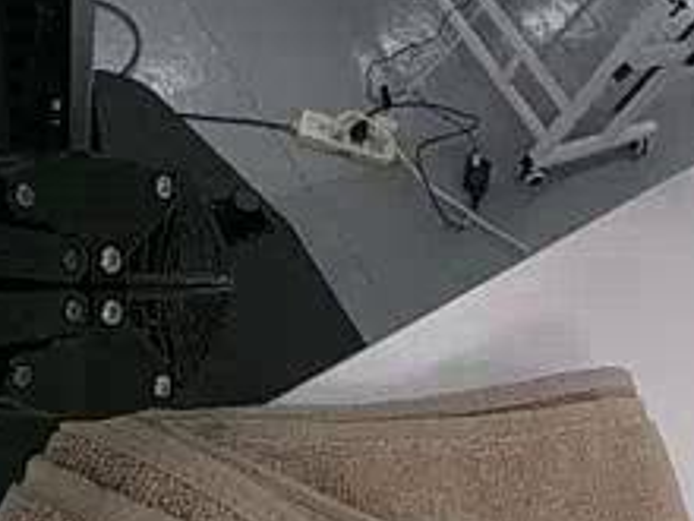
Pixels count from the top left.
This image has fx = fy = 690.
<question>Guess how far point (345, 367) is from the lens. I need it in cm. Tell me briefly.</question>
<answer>The distance from the camera to point (345, 367) is 26.8 cm.</answer>
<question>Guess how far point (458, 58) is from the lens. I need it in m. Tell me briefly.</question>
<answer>The distance between the lens and point (458, 58) is 1.752 m.</answer>
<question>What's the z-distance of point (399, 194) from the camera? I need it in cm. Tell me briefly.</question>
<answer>In camera coordinates, point (399, 194) has a depth of 143.8 cm.</answer>
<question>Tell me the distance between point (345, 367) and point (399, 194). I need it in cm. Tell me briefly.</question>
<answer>Straight-line distance, point (345, 367) to point (399, 194): 118.9 cm.</answer>
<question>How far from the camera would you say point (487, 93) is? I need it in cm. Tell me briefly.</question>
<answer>Measured from the camera, point (487, 93) is 171.9 cm away.</answer>
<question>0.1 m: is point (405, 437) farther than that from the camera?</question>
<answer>Yes</answer>
